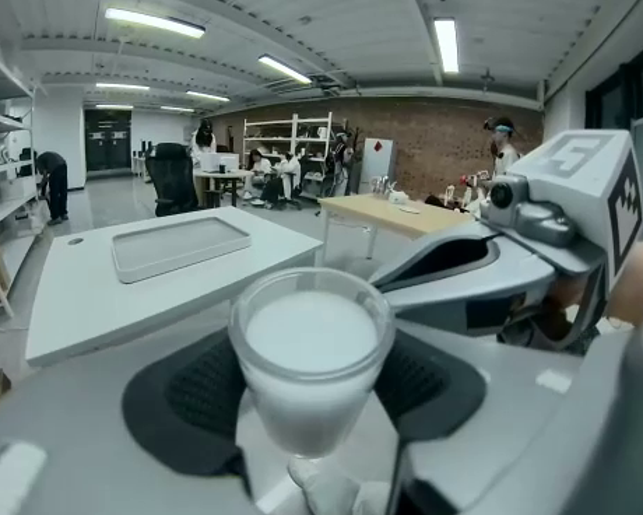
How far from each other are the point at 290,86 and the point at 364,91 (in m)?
1.647

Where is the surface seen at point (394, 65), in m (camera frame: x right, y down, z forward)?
(1.232, -3.001, 2.428)

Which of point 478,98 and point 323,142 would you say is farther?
point 323,142

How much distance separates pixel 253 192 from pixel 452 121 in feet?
12.586

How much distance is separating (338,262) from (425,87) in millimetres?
3253

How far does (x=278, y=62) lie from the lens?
2.194 m

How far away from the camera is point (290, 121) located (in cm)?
395.7

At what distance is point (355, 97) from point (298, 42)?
1795 millimetres

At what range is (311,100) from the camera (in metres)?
3.968

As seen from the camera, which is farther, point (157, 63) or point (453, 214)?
point (157, 63)

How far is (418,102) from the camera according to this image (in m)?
2.986

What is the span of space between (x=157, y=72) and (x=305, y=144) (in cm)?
374.4

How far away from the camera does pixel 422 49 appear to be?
1838mm

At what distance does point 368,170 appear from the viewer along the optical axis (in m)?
3.394

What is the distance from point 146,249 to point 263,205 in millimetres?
3345

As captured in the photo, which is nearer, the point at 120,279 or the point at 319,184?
the point at 120,279

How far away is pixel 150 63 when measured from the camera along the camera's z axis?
7.307 feet

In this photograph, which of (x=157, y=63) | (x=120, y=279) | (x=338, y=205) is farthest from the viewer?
(x=157, y=63)

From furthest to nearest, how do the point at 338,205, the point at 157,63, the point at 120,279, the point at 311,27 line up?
the point at 157,63 → the point at 311,27 → the point at 338,205 → the point at 120,279

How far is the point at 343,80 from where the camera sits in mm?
3119

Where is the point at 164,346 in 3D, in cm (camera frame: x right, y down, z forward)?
(-83.8, 51.5, 96.9)

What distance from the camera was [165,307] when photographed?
0.330 metres

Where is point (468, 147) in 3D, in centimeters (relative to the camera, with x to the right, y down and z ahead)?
(253.2, -175.2, 285.1)
